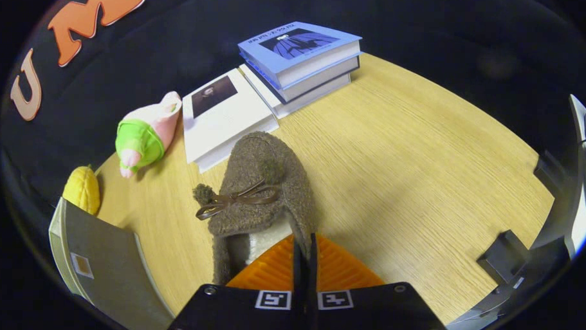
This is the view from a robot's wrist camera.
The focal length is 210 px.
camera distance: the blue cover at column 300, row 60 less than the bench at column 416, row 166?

No.

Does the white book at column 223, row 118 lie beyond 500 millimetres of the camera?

No.

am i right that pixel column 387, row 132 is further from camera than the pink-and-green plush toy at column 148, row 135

No.

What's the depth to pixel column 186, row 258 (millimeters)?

Approx. 249 millimetres.

